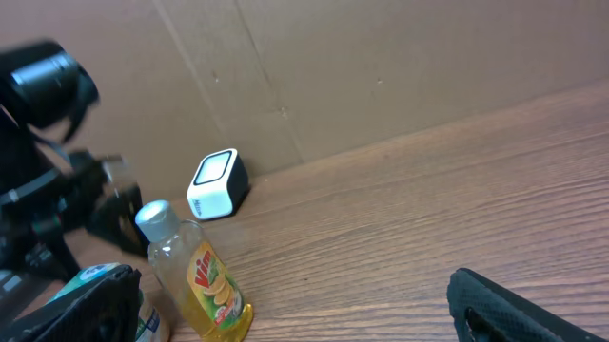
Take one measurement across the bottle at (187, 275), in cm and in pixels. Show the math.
True span ≈ 5.2 cm
Edges: (167, 289), (217, 257)
Span in pixels = √((217 - 167)² + (289 - 257)²) = 59 px
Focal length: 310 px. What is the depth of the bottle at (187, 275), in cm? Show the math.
Distance = focal length × true span / span in pixels = 310 × 5.2 / 59 = 27.3 cm
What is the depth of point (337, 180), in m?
0.537
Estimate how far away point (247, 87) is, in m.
0.608
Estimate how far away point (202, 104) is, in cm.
64.0
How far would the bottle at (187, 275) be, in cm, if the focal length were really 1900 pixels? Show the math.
Distance = focal length × true span / span in pixels = 1900 × 5.2 / 59 = 167.5 cm
